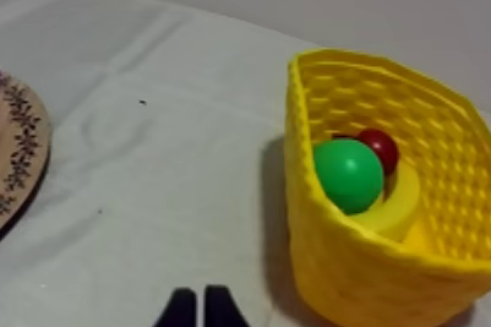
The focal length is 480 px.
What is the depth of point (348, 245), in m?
0.246
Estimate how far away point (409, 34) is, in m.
0.592
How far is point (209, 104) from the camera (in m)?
0.478
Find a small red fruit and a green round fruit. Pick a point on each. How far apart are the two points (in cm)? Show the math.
Small red fruit: pixel (378, 146), depth ≈ 40.3 cm
Green round fruit: pixel (348, 174), depth ≈ 35.7 cm
Offset in the image plane ≈ 5.0 cm
Depth offset = 40.3 - 35.7 = 4.6 cm
Distance = sqrt(offset in the image plane^2 + depth offset^2) = sqrt(5.0^2 + 4.6^2) = 6.8 cm
